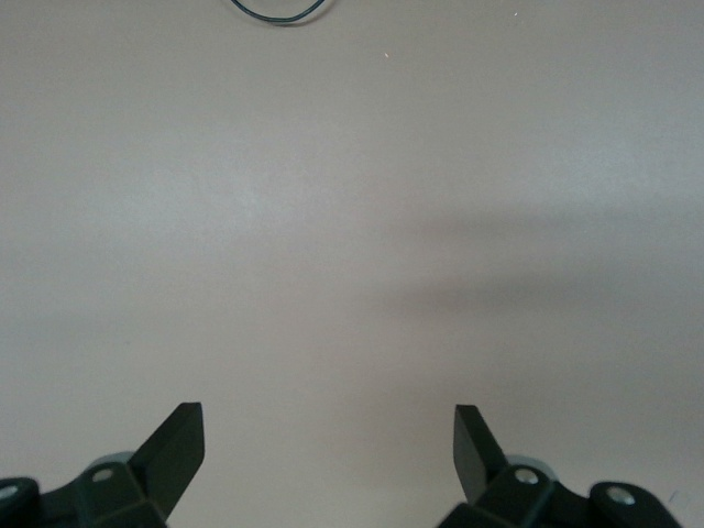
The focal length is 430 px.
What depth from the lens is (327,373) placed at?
0.582 meters

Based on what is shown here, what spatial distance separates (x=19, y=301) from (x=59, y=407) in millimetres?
159

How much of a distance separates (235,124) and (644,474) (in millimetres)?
736

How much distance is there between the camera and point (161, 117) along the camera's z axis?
0.549 m

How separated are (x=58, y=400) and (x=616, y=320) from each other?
77.3cm

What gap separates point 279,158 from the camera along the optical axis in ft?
1.796

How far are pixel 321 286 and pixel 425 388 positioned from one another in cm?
19.8

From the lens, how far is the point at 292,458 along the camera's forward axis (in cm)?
59.9

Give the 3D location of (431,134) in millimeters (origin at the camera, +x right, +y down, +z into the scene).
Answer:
(96, -170, 535)

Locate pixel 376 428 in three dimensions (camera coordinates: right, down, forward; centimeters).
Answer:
(3.0, 21.9, 58.8)

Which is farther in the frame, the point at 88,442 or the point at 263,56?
the point at 88,442

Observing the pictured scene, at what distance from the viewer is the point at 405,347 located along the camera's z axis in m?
0.572

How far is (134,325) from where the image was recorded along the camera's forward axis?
584mm

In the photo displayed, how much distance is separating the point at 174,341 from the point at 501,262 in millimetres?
451

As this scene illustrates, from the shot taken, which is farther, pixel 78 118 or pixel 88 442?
pixel 88 442

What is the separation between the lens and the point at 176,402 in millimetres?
647

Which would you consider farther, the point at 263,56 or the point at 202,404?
the point at 202,404

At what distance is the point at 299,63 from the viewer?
53.4 centimetres

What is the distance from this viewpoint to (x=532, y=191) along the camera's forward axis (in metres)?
0.536

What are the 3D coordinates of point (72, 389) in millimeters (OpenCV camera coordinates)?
(-400, 170, 599)

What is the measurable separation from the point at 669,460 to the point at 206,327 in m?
0.651
